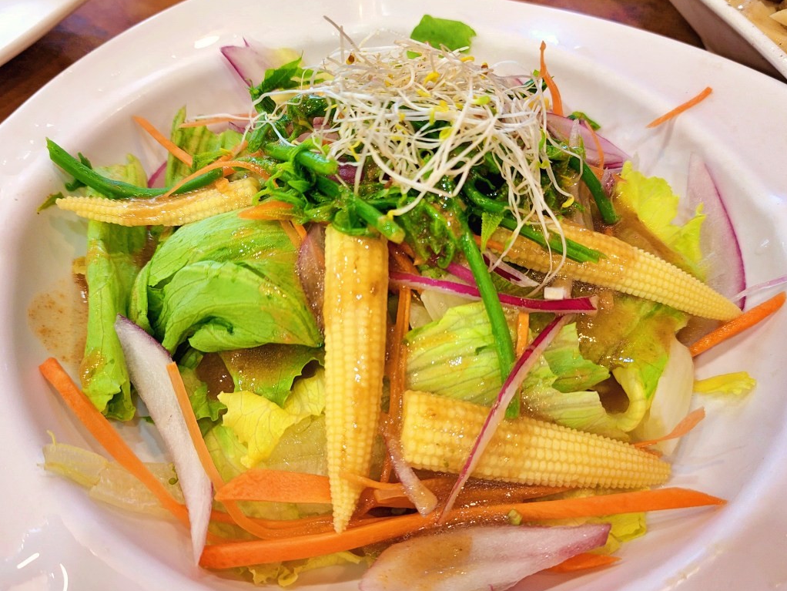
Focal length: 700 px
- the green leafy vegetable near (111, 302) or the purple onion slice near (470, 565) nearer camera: the purple onion slice
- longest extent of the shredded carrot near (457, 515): 10.8 centimeters
